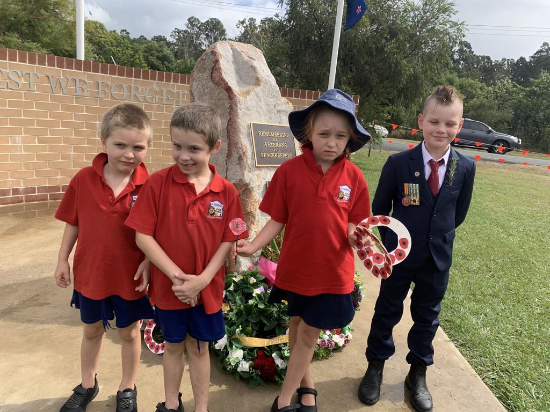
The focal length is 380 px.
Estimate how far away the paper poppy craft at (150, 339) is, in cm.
252.3
